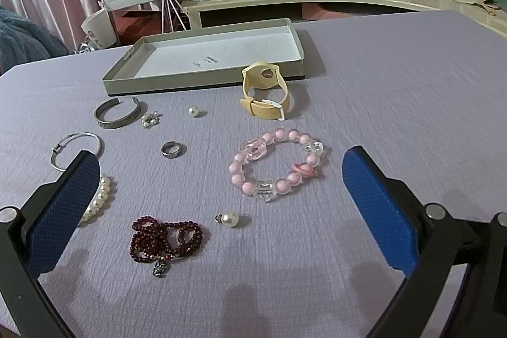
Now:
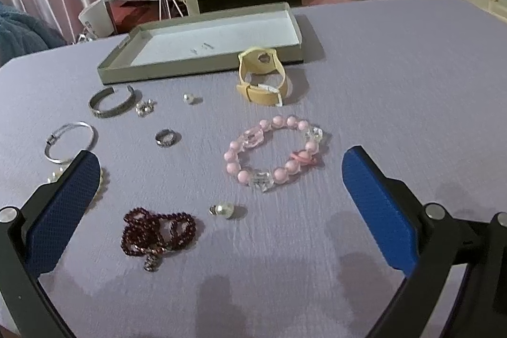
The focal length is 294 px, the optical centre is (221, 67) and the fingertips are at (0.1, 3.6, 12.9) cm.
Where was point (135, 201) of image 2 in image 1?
[143, 209]
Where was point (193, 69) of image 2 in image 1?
[197, 82]
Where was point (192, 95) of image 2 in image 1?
[197, 108]
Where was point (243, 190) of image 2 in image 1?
[247, 200]
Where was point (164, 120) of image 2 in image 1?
[170, 132]
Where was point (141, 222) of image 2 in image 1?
[150, 230]
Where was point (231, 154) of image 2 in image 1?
[236, 166]
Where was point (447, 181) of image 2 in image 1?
[449, 182]
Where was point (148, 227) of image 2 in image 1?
[156, 235]
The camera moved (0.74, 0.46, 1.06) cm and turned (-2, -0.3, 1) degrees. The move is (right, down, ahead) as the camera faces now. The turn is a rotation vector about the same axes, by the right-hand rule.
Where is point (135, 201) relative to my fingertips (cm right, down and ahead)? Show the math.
In image 1: (143, 209)
Lens distortion: too large to triangulate
Depth ~ 22.0 cm
Right of the camera ~ -7.2 cm
Down from the camera ~ 11.1 cm
Offset = (right, down, depth) - fingertips = (-7.2, 11.1, 22.0) - (0.1, 3.6, 12.9) = (-7.3, 7.5, 9.1) cm
Between the fingers? no
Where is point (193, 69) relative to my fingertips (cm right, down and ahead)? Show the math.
In image 1: (197, 82)
Lens distortion: small
With the camera's turn undone = (197, 82) rotated by (2, 0.3, -1) degrees = (199, 72)
Parallax in x = 199 - 193 = 6 px, too small to triangulate
Depth ~ 38.8 cm
Right of the camera ~ -3.8 cm
Down from the camera ~ 0.1 cm
Offset = (right, down, depth) - fingertips = (-3.8, 0.1, 38.8) - (0.1, 3.6, 12.9) = (-3.9, -3.5, 25.9) cm
Between the fingers? no
